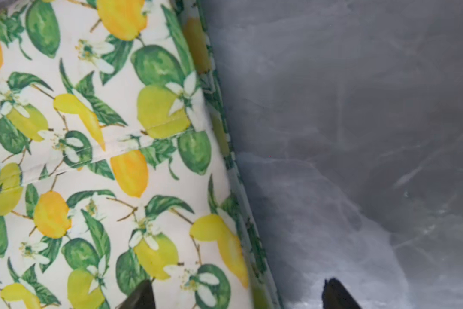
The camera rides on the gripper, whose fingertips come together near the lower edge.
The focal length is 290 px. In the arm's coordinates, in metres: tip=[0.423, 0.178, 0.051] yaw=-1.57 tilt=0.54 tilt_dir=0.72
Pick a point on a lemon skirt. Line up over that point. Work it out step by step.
Lemon skirt: pixel (38, 177)
Where the gripper would land: (254, 264)
Offset right in the image ~ -0.117 m
Offset up in the image ~ 0.022 m
Image right, in the arm's axes = (cos(yaw), sin(yaw)) = (cos(-1.57), sin(-1.57)) = (0.001, -1.000)
Image up, in the arm's axes = (-sin(yaw), cos(yaw)) = (1.000, 0.001)
Move = offset right * image right + offset up * image up = -0.117 * (0.001, -1.000) + 0.022 * (1.000, 0.001) = (0.022, 0.117) m
Goal = tip + move = (0.423, 0.178) + (0.022, 0.117) = (0.445, 0.295) m
Distance to move = sqrt(0.022**2 + 0.117**2) = 0.119 m
Lined up already (within 0.02 m)? 0.119 >= 0.02, so no
